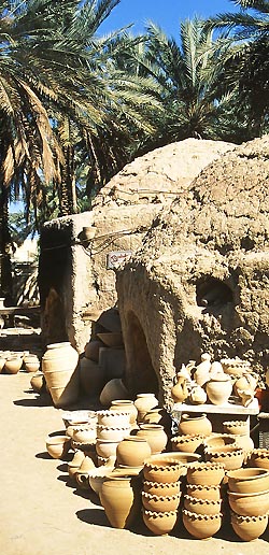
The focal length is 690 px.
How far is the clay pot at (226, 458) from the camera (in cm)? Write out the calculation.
Edge pixels: (204, 458), (244, 454)
True span ≈ 24.9 cm
Apparent span = √((244 - 204)² + (458 - 454)²) = 40 px
Depth = focal length · true span / apparent span = 690 · 24.9 / 40 = 429.5 cm
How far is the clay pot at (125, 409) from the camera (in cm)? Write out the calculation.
Edge pixels: (111, 402), (136, 420)
True span ≈ 26.9 cm
Apparent span = √((136 - 111)² + (420 - 402)²) = 31 px
Depth = focal length · true span / apparent span = 690 · 26.9 / 31 = 598.7 cm
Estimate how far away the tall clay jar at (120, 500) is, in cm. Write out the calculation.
Edge pixels: (120, 472), (120, 529)
True span ≈ 35.0 cm
Apparent span = 529 - 472 = 57 px
Depth = focal length · true span / apparent span = 690 · 35.0 / 57 = 423.7 cm
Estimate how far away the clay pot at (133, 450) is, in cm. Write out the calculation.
Edge pixels: (116, 451), (151, 452)
True span ≈ 23.5 cm
Apparent span = √((151 - 116)² + (452 - 451)²) = 35 px
Depth = focal length · true span / apparent span = 690 · 23.5 / 35 = 463.3 cm
